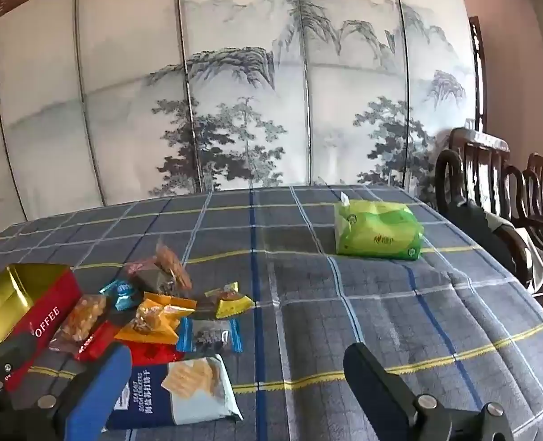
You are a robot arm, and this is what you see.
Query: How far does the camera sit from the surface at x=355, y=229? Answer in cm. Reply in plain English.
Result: The surface at x=355, y=229 has a depth from the camera of 36.0 centimetres.
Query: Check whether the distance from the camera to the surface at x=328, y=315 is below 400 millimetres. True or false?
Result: true
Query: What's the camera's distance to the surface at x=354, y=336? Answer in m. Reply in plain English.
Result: In camera coordinates, the surface at x=354, y=336 has a depth of 0.234 metres.
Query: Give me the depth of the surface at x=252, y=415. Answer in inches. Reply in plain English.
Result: The range from the camera to the surface at x=252, y=415 is 6.4 inches.
